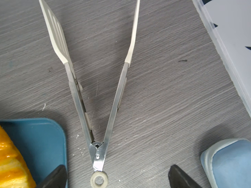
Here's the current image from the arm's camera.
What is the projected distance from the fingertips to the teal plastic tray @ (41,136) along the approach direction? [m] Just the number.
0.082
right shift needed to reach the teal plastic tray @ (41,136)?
No.
